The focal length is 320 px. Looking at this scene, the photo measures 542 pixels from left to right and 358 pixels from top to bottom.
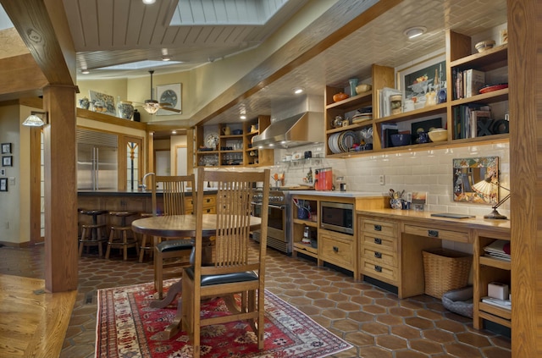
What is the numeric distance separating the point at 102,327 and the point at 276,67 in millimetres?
3153

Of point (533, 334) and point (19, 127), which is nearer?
point (533, 334)

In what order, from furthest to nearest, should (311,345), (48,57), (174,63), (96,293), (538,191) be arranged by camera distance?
(174,63)
(96,293)
(48,57)
(311,345)
(538,191)

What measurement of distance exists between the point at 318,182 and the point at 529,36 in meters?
3.73

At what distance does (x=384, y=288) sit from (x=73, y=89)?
12.4 feet

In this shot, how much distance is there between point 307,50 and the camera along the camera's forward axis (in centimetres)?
325

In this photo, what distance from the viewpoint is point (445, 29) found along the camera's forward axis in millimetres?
2867

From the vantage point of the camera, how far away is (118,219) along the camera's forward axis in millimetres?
4754

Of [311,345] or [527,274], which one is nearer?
[527,274]

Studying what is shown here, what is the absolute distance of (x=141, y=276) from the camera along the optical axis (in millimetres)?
3764

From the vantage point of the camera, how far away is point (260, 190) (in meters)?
4.98

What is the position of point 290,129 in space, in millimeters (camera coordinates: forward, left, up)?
(4816, -283, 743)

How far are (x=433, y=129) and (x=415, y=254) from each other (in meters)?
1.22

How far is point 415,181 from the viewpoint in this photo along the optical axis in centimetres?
359

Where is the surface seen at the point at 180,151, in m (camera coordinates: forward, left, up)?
(9.45, 2.63, 0.79)

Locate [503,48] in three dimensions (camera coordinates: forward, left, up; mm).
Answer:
(2504, -1797, 1008)

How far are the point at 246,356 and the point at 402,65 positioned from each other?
342 centimetres

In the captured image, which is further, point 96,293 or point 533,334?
point 96,293

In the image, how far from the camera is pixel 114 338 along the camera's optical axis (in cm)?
225

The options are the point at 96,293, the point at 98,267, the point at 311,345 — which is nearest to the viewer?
the point at 311,345

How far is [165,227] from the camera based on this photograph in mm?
2291

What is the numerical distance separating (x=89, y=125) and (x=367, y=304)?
6591 mm

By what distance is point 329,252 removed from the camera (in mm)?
4004
